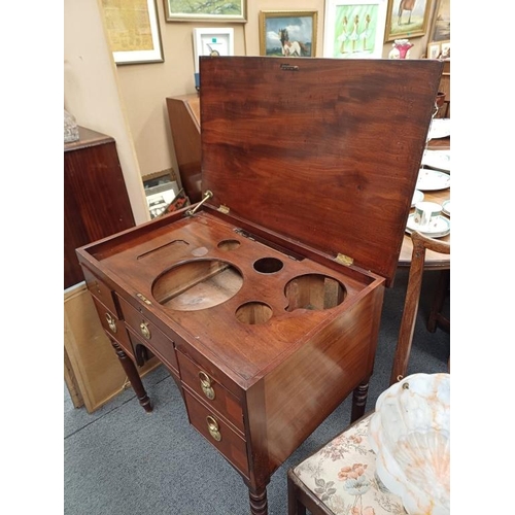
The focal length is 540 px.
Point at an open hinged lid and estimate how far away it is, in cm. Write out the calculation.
Location: (319, 147)
Opposite edges: (202, 110), (416, 178)
Span in pixels = sqrt((416 - 202)^2 + (178 - 110)^2) = 225 px
True span: about 67.3 cm
Depth = focal length * true span / span in pixels = 540 * 67.3 / 225 = 161.5 cm
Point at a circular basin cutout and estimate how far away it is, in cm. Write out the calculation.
Location: (197, 284)
Opposite edges: (152, 293), (242, 277)
Span in pixels = sqrt((242 - 152)^2 + (293 - 277)^2) = 91 px
True span: about 30.8 cm
Depth = focal length * true span / span in pixels = 540 * 30.8 / 91 = 182.8 cm
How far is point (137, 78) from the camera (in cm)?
255.2
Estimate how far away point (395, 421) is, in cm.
143.2
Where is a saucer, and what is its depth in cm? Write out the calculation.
Location: (434, 231)
Opposite edges: (406, 226), (449, 229)
Span in pixels = sqrt((449 - 406)^2 + (229 - 226)^2) = 43 px
True span: about 15.9 cm
Depth = focal length * true span / span in pixels = 540 * 15.9 / 43 = 199.7 cm
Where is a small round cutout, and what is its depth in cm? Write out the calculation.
Location: (268, 265)
Opposite edges: (254, 266), (283, 264)
Span in pixels = sqrt((283 - 254)^2 + (266 - 264)^2) = 29 px
True span: about 9.5 cm
Depth = focal length * true span / span in pixels = 540 * 9.5 / 29 = 176.9 cm
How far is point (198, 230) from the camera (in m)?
1.946
